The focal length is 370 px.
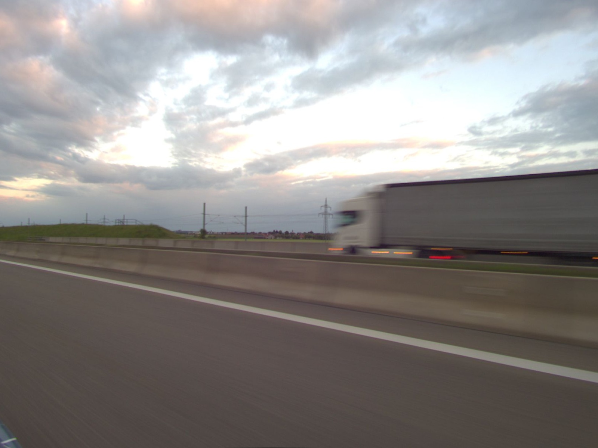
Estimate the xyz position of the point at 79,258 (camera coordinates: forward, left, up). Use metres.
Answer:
(14.60, 8.90, -1.37)

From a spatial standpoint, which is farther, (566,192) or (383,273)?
(566,192)

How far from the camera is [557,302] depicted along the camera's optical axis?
5081mm

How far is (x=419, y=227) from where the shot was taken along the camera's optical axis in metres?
19.0

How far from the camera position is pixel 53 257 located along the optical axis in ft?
53.7

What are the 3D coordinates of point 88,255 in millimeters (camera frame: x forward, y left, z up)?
(14120, 8256, -1203)

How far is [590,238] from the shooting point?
14.3m

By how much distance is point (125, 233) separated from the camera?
5910cm

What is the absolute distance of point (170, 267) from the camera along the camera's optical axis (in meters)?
10.5

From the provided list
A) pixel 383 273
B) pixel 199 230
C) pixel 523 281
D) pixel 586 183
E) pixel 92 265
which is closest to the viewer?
pixel 523 281

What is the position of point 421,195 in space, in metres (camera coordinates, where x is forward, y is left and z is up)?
(18.11, -5.77, 1.32)

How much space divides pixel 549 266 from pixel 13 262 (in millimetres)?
20408

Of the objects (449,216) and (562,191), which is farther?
(449,216)

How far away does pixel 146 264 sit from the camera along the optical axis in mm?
11357

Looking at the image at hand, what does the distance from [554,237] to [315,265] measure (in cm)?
1201

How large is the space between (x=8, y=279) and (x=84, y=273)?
81.6 inches

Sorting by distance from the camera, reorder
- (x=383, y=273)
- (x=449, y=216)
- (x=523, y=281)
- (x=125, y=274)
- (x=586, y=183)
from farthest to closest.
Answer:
(x=449, y=216)
(x=586, y=183)
(x=125, y=274)
(x=383, y=273)
(x=523, y=281)

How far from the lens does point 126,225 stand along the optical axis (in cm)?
6706

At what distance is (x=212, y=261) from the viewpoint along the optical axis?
9440 mm

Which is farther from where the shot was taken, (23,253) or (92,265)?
(23,253)

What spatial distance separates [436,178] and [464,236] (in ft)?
9.22

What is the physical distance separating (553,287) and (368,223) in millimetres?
14832

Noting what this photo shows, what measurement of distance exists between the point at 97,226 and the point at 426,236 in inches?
2703
